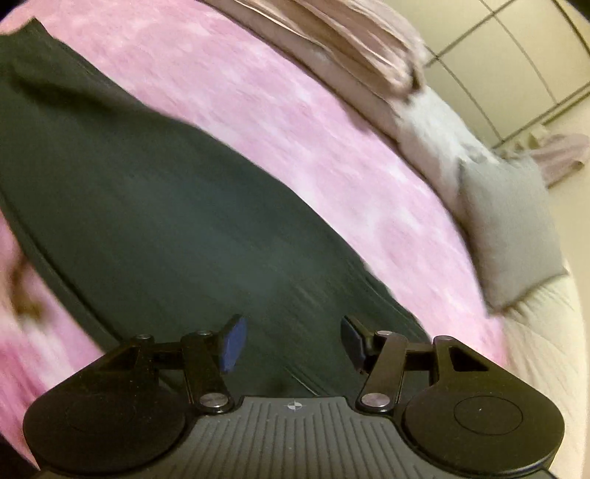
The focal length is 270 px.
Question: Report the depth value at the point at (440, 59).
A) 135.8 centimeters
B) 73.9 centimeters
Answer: A)

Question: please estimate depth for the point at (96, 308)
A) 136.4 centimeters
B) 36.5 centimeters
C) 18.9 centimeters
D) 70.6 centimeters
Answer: C)

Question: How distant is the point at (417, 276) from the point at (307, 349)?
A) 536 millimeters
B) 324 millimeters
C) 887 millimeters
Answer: B)

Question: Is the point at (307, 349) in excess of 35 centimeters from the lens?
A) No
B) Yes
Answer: A)

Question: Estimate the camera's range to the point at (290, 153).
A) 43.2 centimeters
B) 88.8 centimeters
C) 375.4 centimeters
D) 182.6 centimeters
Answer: A)

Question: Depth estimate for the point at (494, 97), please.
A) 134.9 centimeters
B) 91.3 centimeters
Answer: A)

